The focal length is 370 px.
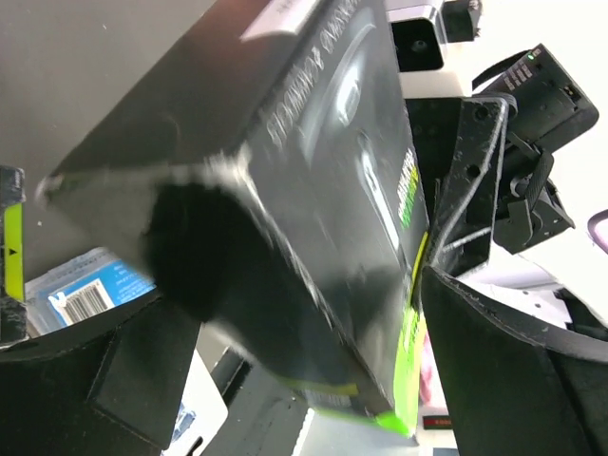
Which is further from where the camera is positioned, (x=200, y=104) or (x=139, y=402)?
(x=139, y=402)

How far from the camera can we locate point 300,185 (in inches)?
3.02

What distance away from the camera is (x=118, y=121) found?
78 mm

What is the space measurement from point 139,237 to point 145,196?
1.6cm

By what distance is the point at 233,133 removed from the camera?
6.1 centimetres

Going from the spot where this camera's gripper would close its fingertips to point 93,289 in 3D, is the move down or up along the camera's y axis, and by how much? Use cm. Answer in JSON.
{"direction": "down", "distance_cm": 2.4}

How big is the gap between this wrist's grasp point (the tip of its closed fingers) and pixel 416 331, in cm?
6.9

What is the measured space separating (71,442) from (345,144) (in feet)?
0.287

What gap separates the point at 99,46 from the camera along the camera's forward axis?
0.336 meters

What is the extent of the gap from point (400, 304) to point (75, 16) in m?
0.367

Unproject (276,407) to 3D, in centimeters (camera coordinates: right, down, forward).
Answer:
(-3.7, 20.5, 42.5)

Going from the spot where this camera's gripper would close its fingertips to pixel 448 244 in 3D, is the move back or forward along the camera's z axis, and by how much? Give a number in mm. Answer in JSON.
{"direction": "forward", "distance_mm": 52}

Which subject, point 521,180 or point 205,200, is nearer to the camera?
point 205,200

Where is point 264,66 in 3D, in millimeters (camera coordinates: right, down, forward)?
(-9, -31, 71)

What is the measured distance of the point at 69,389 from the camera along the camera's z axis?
0.220 feet

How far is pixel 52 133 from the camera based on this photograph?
0.281 meters

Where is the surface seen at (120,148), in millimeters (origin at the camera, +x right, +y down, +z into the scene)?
(-36, -15, 70)

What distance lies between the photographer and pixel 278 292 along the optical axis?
8.4 centimetres

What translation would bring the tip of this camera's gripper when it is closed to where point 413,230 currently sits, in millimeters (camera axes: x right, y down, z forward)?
(47, -18, 21)

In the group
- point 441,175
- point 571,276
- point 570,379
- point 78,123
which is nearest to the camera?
point 570,379

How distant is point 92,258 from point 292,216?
265 millimetres

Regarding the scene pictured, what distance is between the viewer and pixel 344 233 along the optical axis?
10.0 centimetres

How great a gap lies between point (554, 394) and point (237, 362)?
0.380 meters

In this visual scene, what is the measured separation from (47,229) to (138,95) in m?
0.235

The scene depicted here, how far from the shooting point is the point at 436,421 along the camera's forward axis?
0.796 m

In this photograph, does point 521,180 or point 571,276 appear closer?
point 521,180

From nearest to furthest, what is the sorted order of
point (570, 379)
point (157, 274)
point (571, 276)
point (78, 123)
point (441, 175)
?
point (570, 379), point (157, 274), point (441, 175), point (78, 123), point (571, 276)
